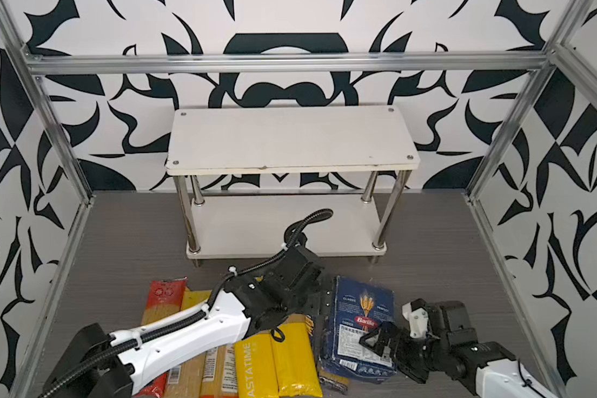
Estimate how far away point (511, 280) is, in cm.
109.2
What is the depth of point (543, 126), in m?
0.980
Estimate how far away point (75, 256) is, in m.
1.120
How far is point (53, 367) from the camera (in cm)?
46.9
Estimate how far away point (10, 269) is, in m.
0.924
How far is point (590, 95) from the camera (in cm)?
80.8
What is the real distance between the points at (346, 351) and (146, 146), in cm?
75.2
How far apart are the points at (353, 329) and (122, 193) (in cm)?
81.0
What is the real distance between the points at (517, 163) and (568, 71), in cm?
27.0
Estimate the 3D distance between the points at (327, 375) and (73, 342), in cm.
55.0
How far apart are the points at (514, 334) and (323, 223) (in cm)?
62.5
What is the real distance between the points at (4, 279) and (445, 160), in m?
1.175
